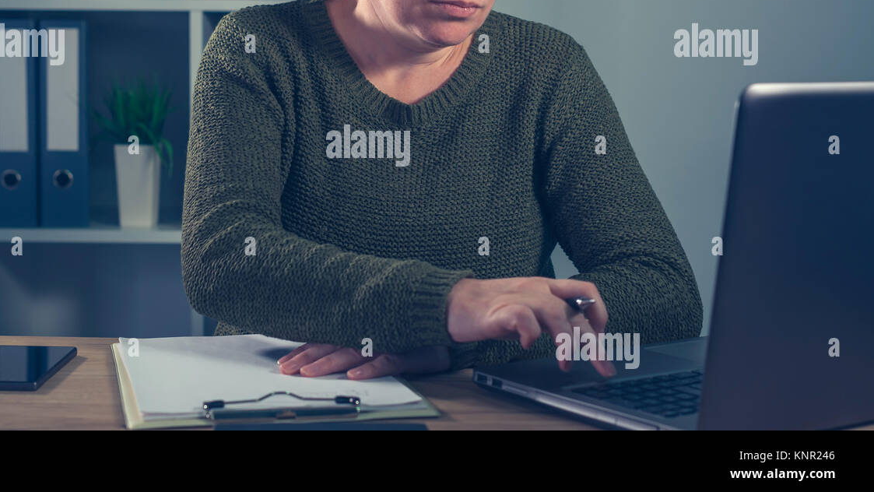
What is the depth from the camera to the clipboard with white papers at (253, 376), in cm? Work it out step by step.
Opposite edges: (121, 409), (425, 398)
True size across the view ≈ 26.5 cm
Size in the image = sqrt((425 - 121)^2 + (409 - 398)^2) = 304 px
Focal length ≈ 850 px
Distance = focal length * true size / size in the image = 850 * 26.5 / 304 = 74.1 cm
